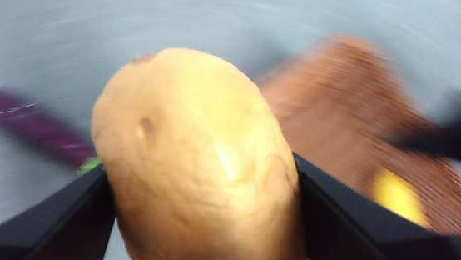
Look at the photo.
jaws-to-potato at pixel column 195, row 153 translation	left 0 cm, then up 3 cm, then back 4 cm
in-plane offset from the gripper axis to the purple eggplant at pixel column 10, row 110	left 20 cm, then down 9 cm
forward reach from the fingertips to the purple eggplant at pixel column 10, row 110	25 cm
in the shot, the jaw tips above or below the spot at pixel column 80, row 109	below
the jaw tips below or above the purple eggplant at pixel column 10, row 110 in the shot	below
